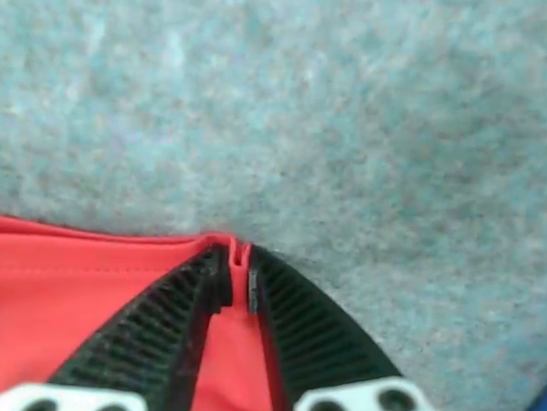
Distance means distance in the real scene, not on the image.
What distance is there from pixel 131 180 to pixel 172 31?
37 millimetres

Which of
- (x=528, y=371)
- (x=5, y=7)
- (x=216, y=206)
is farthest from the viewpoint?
(x=528, y=371)

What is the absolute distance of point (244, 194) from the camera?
4.21 inches

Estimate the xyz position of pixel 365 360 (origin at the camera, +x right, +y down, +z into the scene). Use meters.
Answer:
(0.018, 0.031, 0.088)

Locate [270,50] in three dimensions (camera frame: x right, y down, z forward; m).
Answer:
(-0.001, -0.031, 0.087)

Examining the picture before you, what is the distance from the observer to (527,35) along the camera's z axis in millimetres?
85

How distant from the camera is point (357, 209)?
109 millimetres

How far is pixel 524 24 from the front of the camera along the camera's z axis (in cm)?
8.4

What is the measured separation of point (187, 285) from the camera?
0.107 meters

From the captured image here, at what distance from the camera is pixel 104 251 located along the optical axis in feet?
0.373

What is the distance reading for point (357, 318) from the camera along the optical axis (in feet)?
0.426

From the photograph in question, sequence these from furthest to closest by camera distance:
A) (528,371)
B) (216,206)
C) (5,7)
(528,371), (216,206), (5,7)

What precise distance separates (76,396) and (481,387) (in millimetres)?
127

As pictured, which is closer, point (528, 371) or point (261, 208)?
point (261, 208)

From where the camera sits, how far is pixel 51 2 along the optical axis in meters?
0.083

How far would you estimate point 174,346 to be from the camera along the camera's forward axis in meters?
0.090

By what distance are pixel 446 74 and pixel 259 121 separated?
3.9 centimetres

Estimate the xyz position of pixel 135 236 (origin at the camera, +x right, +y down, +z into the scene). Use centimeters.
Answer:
(-3.7, 0.8, 11.4)

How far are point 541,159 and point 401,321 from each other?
0.058 meters

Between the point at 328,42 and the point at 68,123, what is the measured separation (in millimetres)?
59

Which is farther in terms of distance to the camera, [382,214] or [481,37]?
[382,214]

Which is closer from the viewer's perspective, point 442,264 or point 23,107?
point 23,107

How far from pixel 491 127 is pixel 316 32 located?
4.3 centimetres
